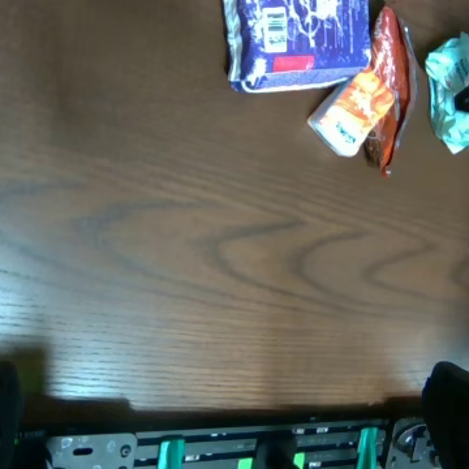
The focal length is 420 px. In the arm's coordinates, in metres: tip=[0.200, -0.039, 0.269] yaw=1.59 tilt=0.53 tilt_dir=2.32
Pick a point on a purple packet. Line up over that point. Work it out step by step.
Purple packet: pixel (300, 39)
Going straight down, the gripper lands at: (83, 240)
Offset right in the image ≈ 0.168 m
Offset up in the image ≈ 0.167 m
Image right, in the arm's axes = (cos(yaw), sin(yaw)) = (cos(1.59), sin(1.59)) = (-0.019, 1.000)
Image up, in the arm's axes = (-sin(yaw), cos(yaw)) = (-1.000, -0.019)
Move = offset right × image right + offset up × image up = 0.168 × (-0.019, 1.000) + 0.167 × (-1.000, -0.019) = (-0.170, 0.165) m
New position = tip + move = (0.200, -0.039) + (-0.170, 0.165) = (0.030, 0.126) m
Distance to move = √((-0.170)² + 0.165²) = 0.237 m
Lined up to begin with (within 0.02 m)? 0.237 ≥ 0.02, so no
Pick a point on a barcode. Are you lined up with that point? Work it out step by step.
Barcode: pixel (276, 25)
Going straight down, the gripper lands at: (83, 240)
Offset right in the image ≈ 0.146 m
Offset up in the image ≈ 0.175 m
Image right, in the arm's axes = (cos(yaw), sin(yaw)) = (cos(1.59), sin(1.59)) = (-0.019, 1.000)
Image up, in the arm's axes = (-sin(yaw), cos(yaw)) = (-1.000, -0.019)
Move = offset right × image right + offset up × image up = 0.146 × (-0.019, 1.000) + 0.175 × (-1.000, -0.019) = (-0.178, 0.143) m
New position = tip + move = (0.200, -0.039) + (-0.178, 0.143) = (0.022, 0.104) m
Distance to move = √((-0.178)² + 0.143²) = 0.228 m
Lined up (within 0.02 m)? 0.228 ≥ 0.02, so no
